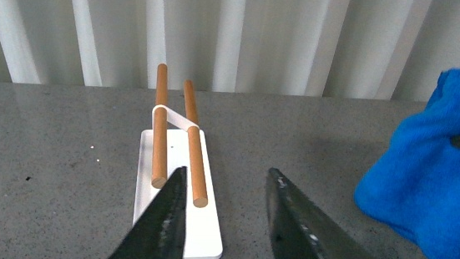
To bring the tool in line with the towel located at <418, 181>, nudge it right.
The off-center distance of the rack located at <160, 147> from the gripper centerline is 4.1 centimetres to the left.
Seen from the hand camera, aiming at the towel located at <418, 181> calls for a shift down.
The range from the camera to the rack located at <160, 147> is 33.8 centimetres.
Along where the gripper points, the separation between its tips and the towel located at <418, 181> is 15.6 centimetres.
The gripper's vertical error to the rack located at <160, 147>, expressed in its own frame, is 13.2 centimetres down.
